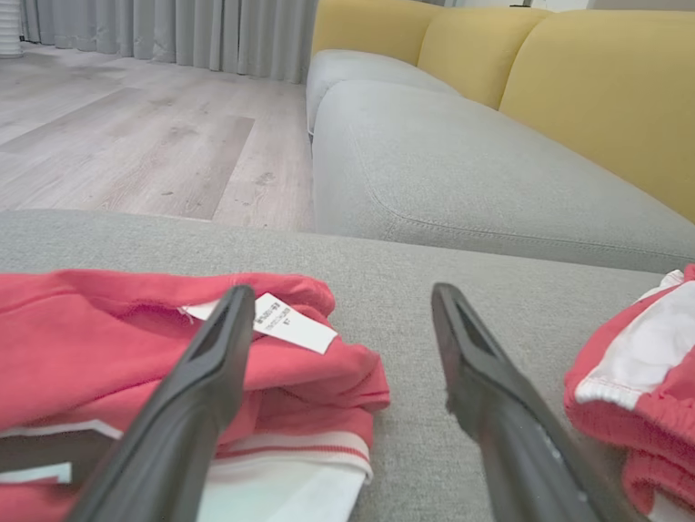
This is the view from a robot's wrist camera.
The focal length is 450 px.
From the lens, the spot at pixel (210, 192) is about 132.7 centimetres away.
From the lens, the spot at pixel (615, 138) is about 96.5 centimetres away.
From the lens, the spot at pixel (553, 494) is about 6.3 centimetres away.
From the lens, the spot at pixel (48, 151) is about 139.6 centimetres away.
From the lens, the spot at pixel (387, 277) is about 30.3 centimetres away.
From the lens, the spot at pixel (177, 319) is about 16.5 centimetres away.
